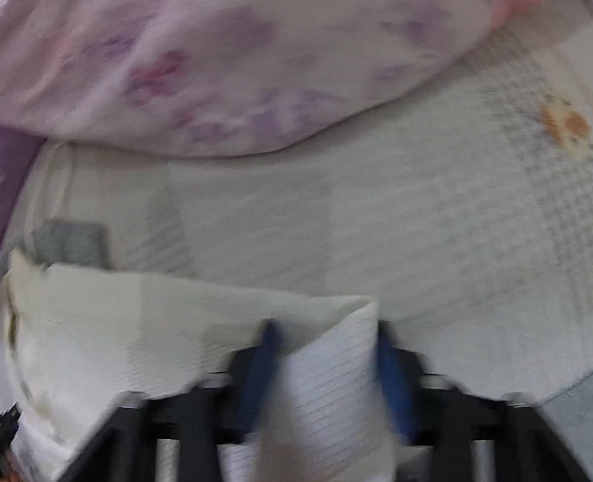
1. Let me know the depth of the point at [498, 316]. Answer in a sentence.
The z-distance from the camera to the point at [498, 316] is 12.4 cm.
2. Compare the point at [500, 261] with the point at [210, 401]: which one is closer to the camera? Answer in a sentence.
Out of the point at [500, 261] and the point at [210, 401], closest to the camera is the point at [210, 401].
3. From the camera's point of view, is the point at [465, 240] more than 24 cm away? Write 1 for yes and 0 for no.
0
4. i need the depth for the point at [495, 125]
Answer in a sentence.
The point at [495, 125] appears at a camera distance of 13.6 cm.
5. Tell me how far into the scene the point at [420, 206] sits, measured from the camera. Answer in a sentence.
The depth at the point at [420, 206] is 15.2 cm.
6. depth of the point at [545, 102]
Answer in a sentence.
The point at [545, 102] has a depth from the camera of 12.0 cm.
